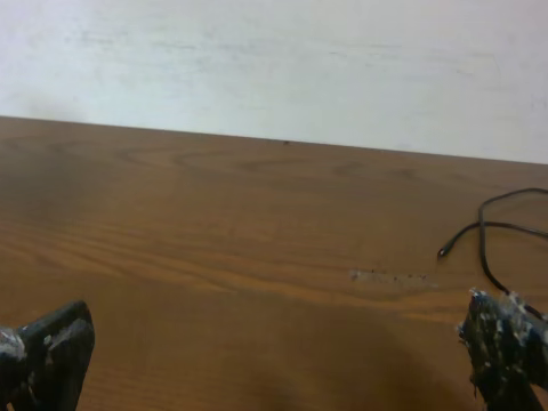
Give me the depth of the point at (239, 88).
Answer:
Roughly 58.8 centimeters
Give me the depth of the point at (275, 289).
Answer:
Roughly 33.4 centimeters
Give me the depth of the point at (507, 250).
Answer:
Roughly 39.0 centimeters
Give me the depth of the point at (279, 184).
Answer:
Roughly 49.5 centimeters
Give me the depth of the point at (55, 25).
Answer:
Roughly 58.3 centimeters
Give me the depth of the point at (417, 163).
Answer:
Roughly 56.0 centimeters
